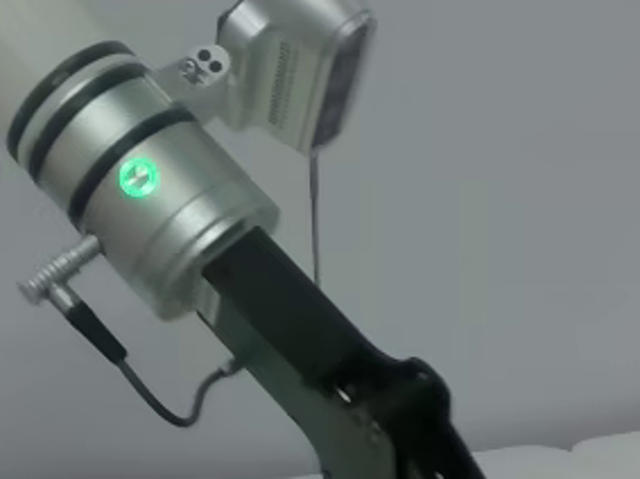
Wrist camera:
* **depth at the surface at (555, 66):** 91 cm
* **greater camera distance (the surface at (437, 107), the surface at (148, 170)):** the surface at (437, 107)
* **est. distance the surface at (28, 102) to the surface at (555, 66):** 47 cm
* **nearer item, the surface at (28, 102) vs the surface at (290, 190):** the surface at (28, 102)
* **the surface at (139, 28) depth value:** 82 cm
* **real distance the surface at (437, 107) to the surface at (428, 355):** 17 cm
